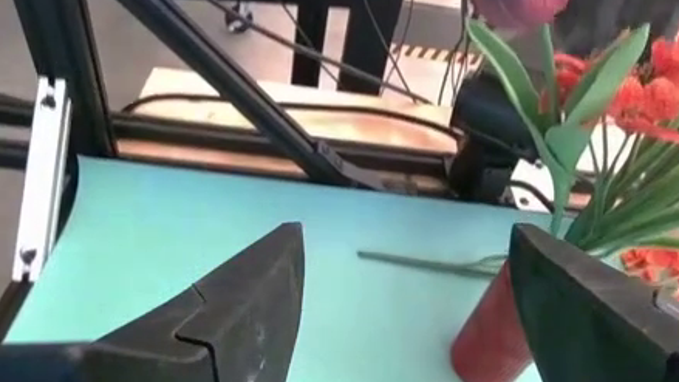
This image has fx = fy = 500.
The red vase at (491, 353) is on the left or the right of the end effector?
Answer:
right
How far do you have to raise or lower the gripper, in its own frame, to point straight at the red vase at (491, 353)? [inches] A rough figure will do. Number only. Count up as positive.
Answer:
-7
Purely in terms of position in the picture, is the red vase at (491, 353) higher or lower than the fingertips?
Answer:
lower
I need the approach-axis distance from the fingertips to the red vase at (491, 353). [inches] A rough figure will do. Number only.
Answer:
7
